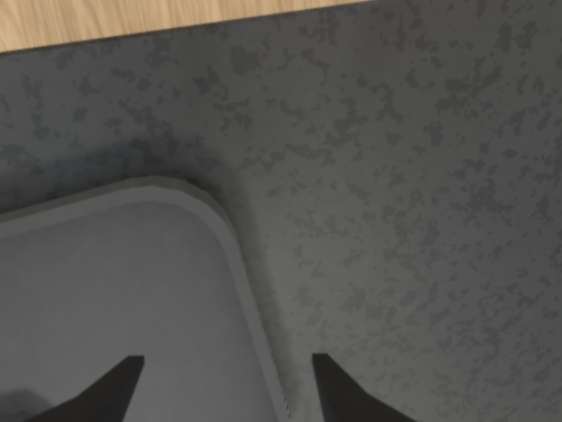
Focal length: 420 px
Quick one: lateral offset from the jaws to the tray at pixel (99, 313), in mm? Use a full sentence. Compared with the fingertips, the tray at pixel (99, 313) sits off to the side by 74 millimeters to the left.
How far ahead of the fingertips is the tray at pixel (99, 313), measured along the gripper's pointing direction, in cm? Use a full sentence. For the fingertips to be even with the tray at pixel (99, 313), the arm must advance 7.1 centimeters.
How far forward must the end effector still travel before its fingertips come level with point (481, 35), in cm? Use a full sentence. The axial distance from the jaws to point (481, 35) is 7.6 centimeters.
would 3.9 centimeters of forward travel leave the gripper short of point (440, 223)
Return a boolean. True
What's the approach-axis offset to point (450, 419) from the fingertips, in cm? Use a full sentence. The remaining forward travel before the fingers are even with point (450, 419) is 11.0 centimeters.
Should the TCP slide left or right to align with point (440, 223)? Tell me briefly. Relative to my fingers, point (440, 223) is on my right.
